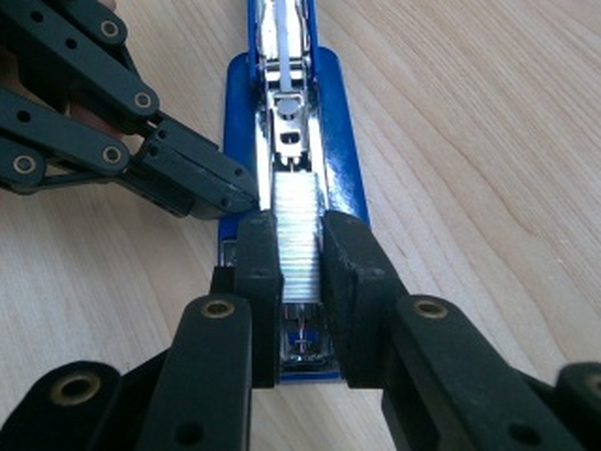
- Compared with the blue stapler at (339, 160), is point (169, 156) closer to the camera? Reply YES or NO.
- YES.
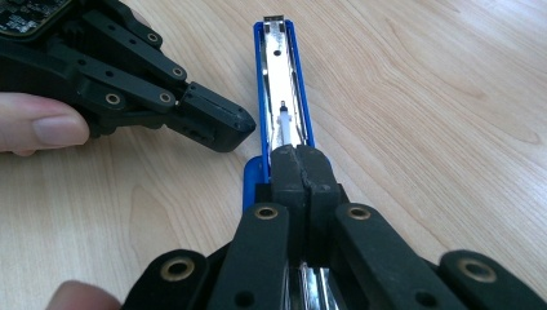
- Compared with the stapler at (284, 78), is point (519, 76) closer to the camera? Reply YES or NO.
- NO.
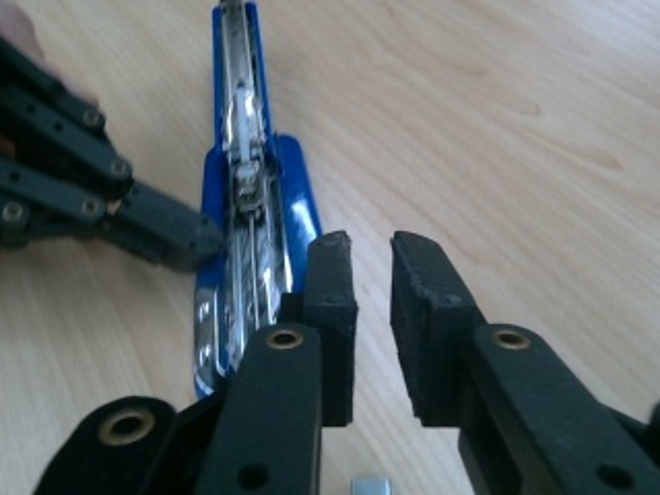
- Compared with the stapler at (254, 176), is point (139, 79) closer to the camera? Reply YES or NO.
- NO.
